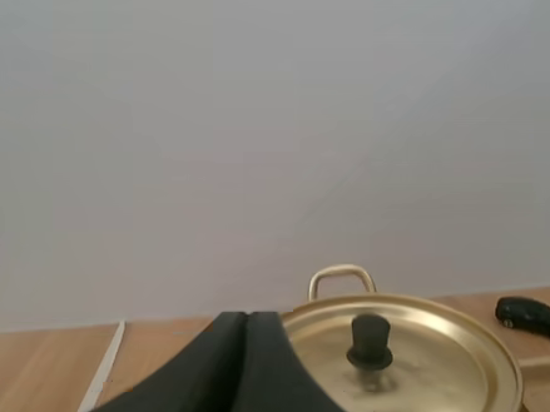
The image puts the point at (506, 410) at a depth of 9.7 inches.
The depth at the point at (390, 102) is 17.7 inches.
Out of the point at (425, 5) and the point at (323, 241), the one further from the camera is the point at (323, 241).
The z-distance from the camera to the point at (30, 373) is 17.4 inches.
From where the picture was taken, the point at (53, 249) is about 19.4 inches away.
